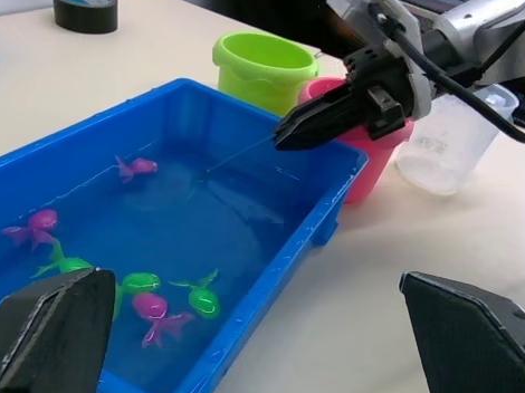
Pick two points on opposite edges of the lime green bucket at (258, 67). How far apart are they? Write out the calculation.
Actual span ≈ 9.5 cm
Edge pixels: (213, 48), (302, 85)
Span in pixels = √((302 − 213)² + (85 − 48)²) = 96 px
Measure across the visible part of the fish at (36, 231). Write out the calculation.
Actual span ≈ 2.9 cm
Edge pixels: (15, 242), (57, 221)
Span in pixels = √((57 − 15)² + (242 − 221)²) = 47 px
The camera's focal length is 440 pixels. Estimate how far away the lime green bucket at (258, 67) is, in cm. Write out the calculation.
Depth = focal length × actual span ÷ span in pixels = 440 × 9.5 ÷ 96 = 43.5 cm
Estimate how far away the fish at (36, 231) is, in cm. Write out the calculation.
Depth = focal length × actual span ÷ span in pixels = 440 × 2.9 ÷ 47 = 27.1 cm
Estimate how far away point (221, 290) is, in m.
0.298
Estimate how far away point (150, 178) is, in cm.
38.5
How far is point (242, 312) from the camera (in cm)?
21.6
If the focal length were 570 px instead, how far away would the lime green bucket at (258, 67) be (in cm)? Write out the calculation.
Depth = focal length × actual span ÷ span in pixels = 570 × 9.5 ÷ 96 = 56.4 cm
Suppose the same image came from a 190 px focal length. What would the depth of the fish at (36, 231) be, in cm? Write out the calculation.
Depth = focal length × actual span ÷ span in pixels = 190 × 2.9 ÷ 47 = 11.7 cm
